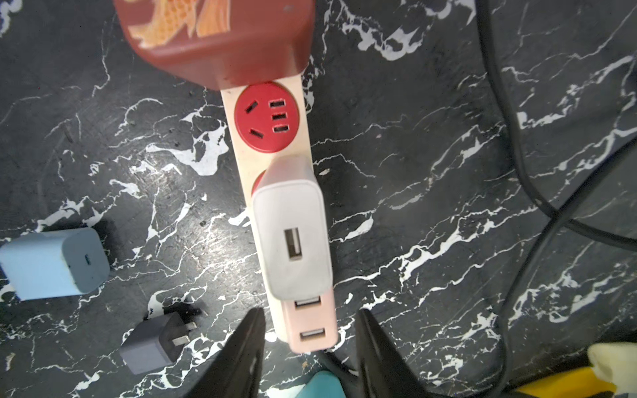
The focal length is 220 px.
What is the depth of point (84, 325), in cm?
19.3
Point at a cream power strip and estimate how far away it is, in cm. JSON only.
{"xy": [241, 160], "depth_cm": 13.2}
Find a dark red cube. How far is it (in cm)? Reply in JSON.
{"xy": [220, 42], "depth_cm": 6.5}
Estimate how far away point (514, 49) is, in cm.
15.1
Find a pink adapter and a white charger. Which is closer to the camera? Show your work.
Pink adapter: at (310, 323), depth ≈ 10.8 cm
White charger: at (291, 237), depth ≈ 8.4 cm
Compare the depths: 8.4 < 10.8
Closer: white charger
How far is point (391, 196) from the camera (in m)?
0.175
